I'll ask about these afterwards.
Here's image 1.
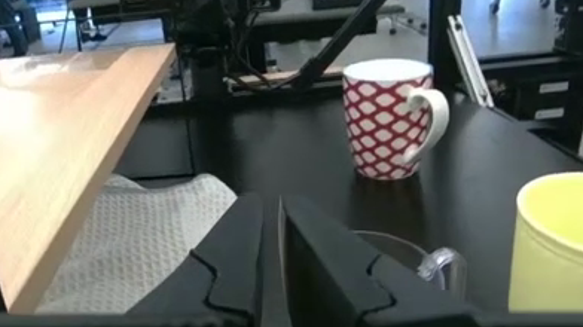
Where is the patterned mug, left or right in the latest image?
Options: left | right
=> right
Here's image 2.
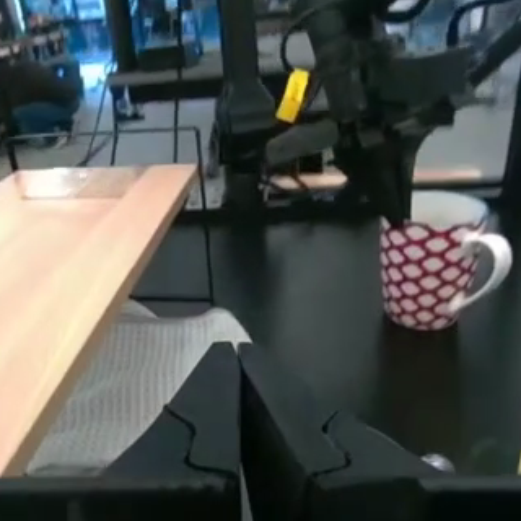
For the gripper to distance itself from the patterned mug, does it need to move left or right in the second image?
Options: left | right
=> left
